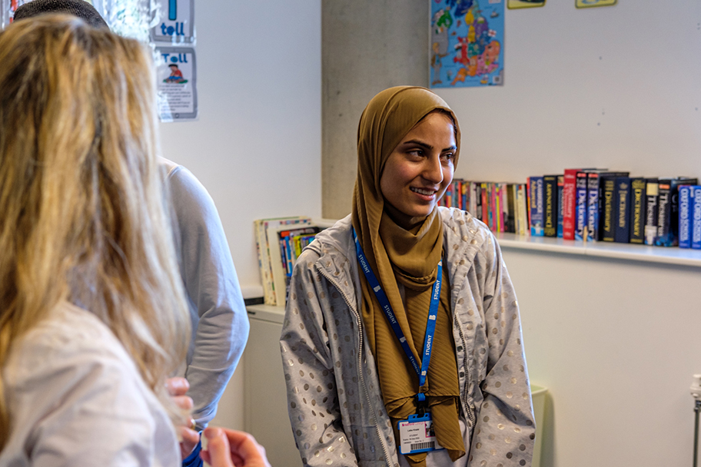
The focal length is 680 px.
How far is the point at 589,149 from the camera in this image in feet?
10.3

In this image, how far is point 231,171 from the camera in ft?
11.5

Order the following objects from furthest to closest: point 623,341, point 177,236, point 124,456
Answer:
point 623,341 > point 177,236 > point 124,456

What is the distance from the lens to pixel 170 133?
3.28 metres

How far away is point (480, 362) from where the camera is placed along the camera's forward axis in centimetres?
172

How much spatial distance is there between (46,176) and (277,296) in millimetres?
2950

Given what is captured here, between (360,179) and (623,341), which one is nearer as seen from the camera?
(360,179)

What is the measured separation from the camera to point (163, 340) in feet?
2.48

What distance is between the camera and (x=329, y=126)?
3.87 m

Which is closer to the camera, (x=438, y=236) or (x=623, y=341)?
(x=438, y=236)

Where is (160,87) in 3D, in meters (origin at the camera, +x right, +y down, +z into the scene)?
(-0.92, -0.71, 3.27)

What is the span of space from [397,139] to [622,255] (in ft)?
4.60

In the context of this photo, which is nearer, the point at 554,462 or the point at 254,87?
the point at 554,462

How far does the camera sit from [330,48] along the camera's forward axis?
382 cm

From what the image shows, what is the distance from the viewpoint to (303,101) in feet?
12.5

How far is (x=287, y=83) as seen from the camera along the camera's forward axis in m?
3.71

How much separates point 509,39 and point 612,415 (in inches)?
73.5

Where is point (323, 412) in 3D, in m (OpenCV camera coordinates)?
(-0.07, 0.44, 1.68)

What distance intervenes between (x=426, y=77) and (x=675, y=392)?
2.06 m

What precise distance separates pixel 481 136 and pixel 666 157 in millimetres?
958

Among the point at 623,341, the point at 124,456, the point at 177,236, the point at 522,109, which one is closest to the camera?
the point at 124,456

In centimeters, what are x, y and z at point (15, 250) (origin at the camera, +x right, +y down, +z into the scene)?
(-33, 2, 67)

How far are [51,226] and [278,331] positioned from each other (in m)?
2.75
